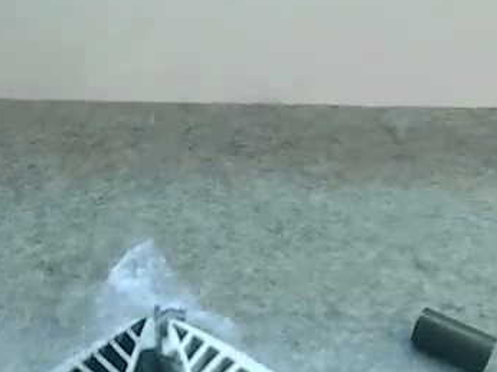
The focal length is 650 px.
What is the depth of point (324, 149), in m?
0.444
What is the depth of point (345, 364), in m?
0.301
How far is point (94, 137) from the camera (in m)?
0.455
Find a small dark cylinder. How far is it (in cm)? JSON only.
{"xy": [441, 336], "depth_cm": 29.8}
